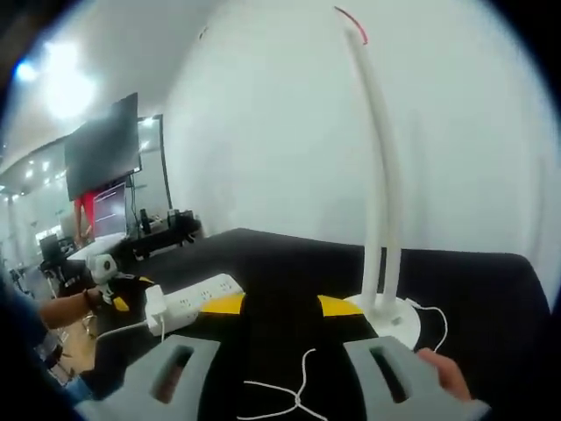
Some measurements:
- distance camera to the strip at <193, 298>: 29 centimeters
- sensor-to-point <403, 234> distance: 39 centimeters
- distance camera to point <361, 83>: 14 centimeters
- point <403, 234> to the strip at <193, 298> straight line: 49 centimeters
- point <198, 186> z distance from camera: 133 centimeters
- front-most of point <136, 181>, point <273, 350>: Point <273, 350>
